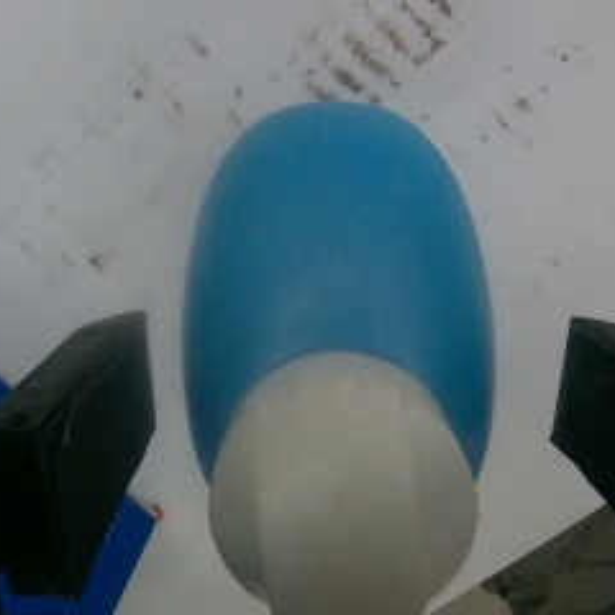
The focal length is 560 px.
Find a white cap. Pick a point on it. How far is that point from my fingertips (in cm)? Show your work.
Where the fingertips would meet: at (345, 344), depth ~ 11.4 cm
White cap: at (344, 498), depth ~ 5.0 cm
Forward = object depth - fingertip depth = 5.0 - 11.4 = -6.4 cm
Right of the fingertips ~ -0.5 cm
Down from the fingertips ~ 1.0 cm
Distance = sqrt(forward**2 + right**2 + down**2) = sqrt((-6.4)**2 + (-0.5)**2 + 1.0**2) = 6.5 cm
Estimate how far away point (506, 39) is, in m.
0.218
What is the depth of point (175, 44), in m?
0.224
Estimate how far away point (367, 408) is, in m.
0.055
